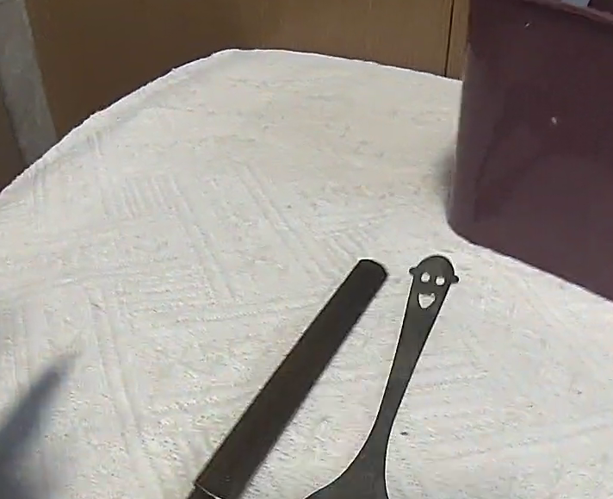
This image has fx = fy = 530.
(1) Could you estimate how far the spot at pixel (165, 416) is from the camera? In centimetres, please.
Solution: Approximately 14.6 cm.
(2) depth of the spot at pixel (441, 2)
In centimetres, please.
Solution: Approximately 34.9 cm.
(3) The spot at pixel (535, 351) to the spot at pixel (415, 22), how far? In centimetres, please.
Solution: Approximately 29.2 cm.
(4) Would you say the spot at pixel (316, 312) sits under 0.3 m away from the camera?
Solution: Yes.
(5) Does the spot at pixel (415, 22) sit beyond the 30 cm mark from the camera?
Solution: Yes.
